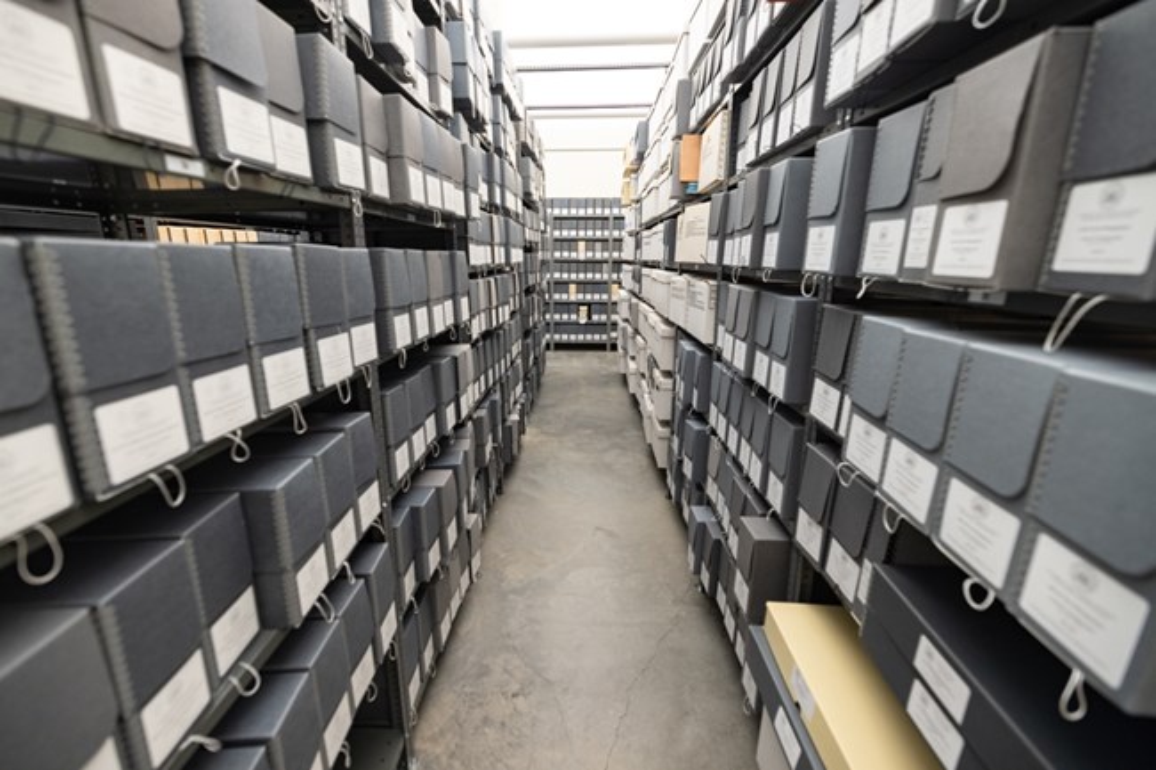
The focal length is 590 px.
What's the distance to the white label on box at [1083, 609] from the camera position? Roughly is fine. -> 44 centimetres
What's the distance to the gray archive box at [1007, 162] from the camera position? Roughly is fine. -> 52 centimetres
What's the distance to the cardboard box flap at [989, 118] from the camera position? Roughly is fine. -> 55 centimetres
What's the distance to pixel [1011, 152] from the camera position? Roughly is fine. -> 52 centimetres
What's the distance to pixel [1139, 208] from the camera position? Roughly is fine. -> 44 centimetres
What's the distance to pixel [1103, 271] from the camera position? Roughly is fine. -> 47 centimetres
